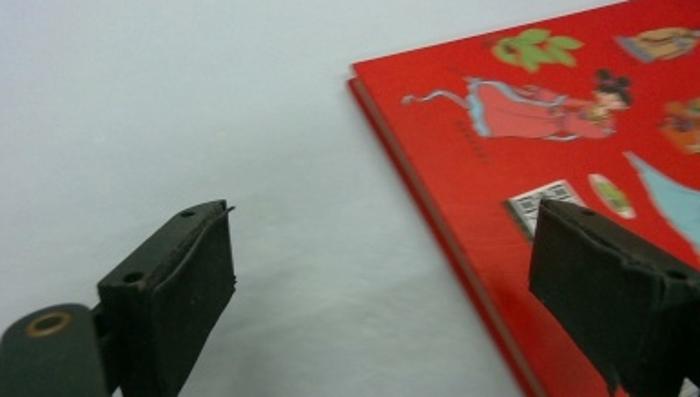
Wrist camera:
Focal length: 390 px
the spot at pixel (x=180, y=243) depth from viewpoint (cm): 6.8
closest to lens, the spot at pixel (x=615, y=345) or the spot at pixel (x=131, y=60): spot at pixel (x=615, y=345)
measured depth of the spot at pixel (x=546, y=327) (cm): 10.3
measured distance the spot at pixel (x=180, y=243) to the spot at pixel (x=546, y=327) (cm): 9.2
